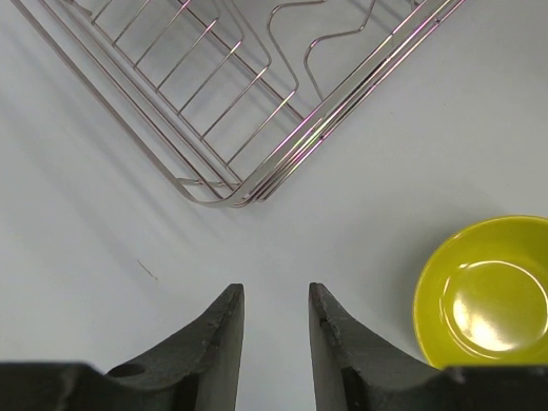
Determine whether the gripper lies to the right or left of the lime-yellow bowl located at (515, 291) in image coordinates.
left
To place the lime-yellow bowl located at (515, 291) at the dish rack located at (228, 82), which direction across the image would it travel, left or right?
left
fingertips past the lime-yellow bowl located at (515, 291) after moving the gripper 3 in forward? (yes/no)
Yes
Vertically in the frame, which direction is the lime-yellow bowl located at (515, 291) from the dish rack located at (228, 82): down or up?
down
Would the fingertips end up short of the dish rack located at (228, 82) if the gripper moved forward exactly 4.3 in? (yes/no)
Yes
